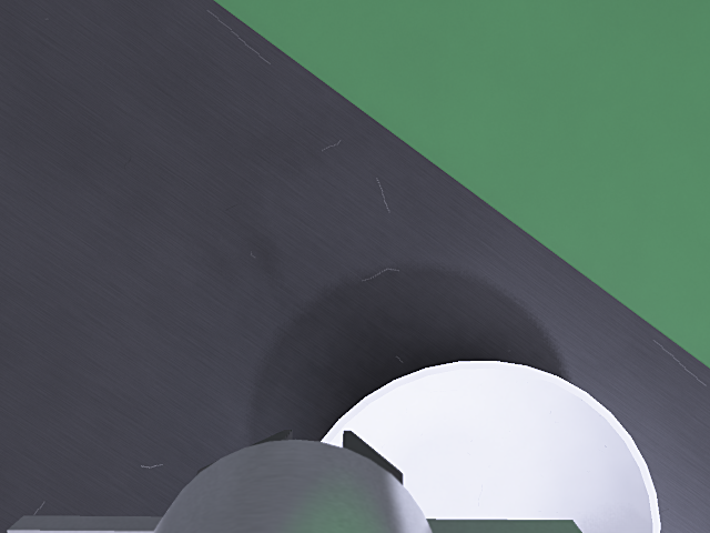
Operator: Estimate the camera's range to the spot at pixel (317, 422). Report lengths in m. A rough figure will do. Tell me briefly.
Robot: The spot at pixel (317, 422) sits 0.22 metres from the camera.
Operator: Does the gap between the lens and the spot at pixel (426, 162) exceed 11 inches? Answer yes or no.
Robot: No
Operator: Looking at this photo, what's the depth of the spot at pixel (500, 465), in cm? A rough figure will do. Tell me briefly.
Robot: In this image, the depth of the spot at pixel (500, 465) is roughly 22 centimetres.
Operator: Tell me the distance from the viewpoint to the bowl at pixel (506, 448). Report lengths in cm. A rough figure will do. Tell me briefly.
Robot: Looking through the camera, the bowl at pixel (506, 448) is about 22 centimetres away.
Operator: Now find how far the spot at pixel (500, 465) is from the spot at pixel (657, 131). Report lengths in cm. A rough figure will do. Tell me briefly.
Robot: Going straight from the spot at pixel (657, 131) to the spot at pixel (500, 465) covers 16 centimetres.
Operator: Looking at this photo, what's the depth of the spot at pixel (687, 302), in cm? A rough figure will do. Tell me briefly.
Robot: The distance between the lens and the spot at pixel (687, 302) is 22 centimetres.
